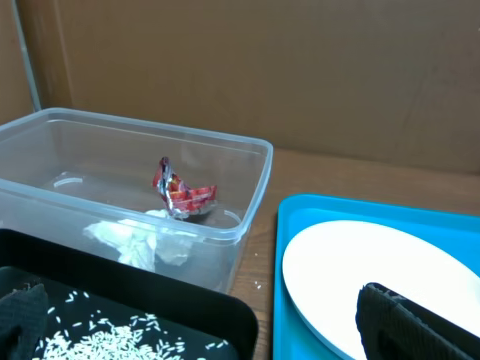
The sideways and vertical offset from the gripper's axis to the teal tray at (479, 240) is 13.2 inches to the right and 6.5 inches down.
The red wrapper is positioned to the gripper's left.
